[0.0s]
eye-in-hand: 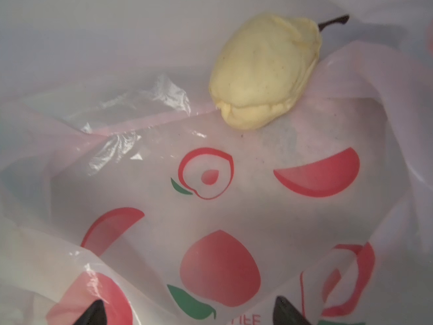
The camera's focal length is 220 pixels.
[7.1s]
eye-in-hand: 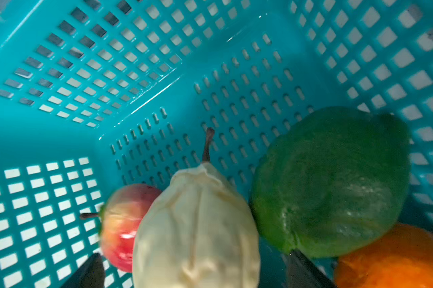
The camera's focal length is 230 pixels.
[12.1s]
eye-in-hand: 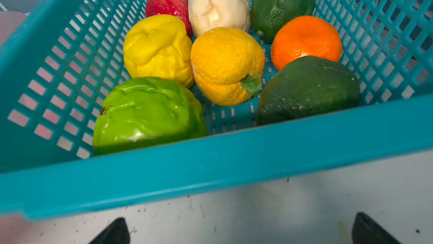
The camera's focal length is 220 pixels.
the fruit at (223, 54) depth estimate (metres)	0.17
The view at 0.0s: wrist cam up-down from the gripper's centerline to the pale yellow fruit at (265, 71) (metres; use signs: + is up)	0.08
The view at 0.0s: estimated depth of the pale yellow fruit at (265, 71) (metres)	0.15
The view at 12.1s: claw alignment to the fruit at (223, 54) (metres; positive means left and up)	(0.01, 0.04)
